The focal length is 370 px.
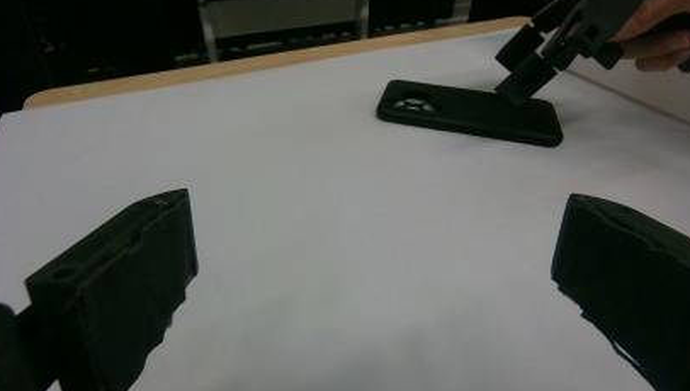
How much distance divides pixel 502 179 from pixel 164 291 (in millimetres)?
262

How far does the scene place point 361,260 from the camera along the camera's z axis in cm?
22.0

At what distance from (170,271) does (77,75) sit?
6.421 ft

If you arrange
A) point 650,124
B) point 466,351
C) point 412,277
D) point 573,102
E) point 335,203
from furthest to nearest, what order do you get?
point 573,102, point 650,124, point 335,203, point 412,277, point 466,351

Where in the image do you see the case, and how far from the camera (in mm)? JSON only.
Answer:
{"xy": [473, 111], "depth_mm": 344}

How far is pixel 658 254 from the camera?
0.216ft

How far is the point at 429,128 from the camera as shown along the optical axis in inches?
13.25

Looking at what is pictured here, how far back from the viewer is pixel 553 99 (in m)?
0.388

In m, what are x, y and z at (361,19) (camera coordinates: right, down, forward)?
(0.079, -0.871, 1.815)

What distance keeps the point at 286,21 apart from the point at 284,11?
0.046 m

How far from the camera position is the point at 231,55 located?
2.027m

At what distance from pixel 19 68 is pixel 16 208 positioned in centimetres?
118.9

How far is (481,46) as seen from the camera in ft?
1.656

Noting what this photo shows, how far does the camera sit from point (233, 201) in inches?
10.08

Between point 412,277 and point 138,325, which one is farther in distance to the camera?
point 412,277

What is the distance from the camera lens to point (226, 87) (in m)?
0.392

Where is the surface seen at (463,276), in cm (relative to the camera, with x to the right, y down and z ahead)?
(6.8, 4.6, 21.4)

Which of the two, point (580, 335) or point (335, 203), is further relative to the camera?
point (335, 203)
